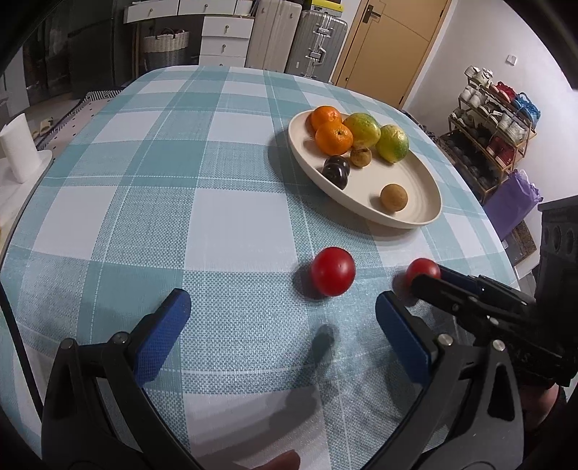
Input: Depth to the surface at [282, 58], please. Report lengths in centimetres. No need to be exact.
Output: roughly 139 centimetres
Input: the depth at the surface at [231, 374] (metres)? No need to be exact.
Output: roughly 0.11 metres
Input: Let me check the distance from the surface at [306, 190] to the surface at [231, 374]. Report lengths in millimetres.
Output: roughly 177 millimetres
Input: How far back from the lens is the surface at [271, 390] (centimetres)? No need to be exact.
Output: roughly 11 centimetres
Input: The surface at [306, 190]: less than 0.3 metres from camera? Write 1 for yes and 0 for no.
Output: 1
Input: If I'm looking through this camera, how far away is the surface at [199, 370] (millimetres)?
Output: roughly 106 millimetres
